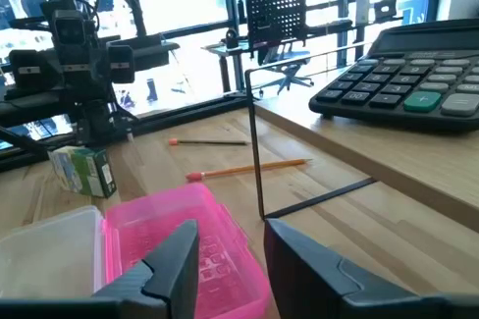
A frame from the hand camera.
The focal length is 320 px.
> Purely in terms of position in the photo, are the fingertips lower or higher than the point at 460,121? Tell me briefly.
In the photo, the fingertips appear lower than the point at 460,121.
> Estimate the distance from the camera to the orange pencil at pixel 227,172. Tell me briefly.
About 0.507 m from the camera.
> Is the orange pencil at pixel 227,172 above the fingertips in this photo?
Yes.
